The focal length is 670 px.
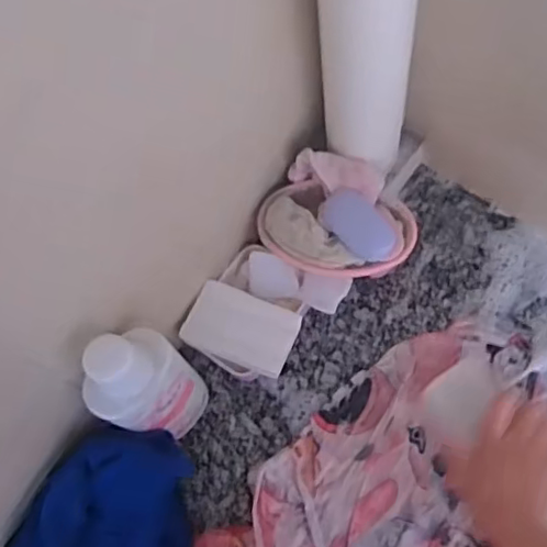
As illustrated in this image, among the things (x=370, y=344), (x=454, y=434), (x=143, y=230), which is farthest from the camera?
(x=370, y=344)

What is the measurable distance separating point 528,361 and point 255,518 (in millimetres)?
319

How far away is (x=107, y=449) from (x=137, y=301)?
5.04 inches

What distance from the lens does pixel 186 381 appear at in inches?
23.22

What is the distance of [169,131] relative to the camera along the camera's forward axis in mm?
514

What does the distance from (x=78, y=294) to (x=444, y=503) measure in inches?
15.34

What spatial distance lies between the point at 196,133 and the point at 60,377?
8.47 inches

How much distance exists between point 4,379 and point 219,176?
236mm

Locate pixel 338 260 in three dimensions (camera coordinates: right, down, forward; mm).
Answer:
(67, -10, 662)

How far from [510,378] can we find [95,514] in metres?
0.419

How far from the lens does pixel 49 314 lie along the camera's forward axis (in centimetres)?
49.6

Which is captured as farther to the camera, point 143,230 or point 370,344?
point 370,344

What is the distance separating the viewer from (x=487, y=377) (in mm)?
653

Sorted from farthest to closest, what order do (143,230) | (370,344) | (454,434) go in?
(370,344), (454,434), (143,230)

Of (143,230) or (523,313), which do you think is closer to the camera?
(143,230)

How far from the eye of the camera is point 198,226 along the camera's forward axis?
1.990ft

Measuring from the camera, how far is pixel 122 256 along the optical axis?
535 mm

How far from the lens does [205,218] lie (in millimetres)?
607

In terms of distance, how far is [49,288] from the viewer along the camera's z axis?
0.486m

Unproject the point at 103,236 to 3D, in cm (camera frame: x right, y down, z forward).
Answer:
(-12.2, -2.4, 51.0)

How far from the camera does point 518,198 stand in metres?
0.738

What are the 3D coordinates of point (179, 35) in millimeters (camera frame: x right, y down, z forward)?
(-60, -156, 467)
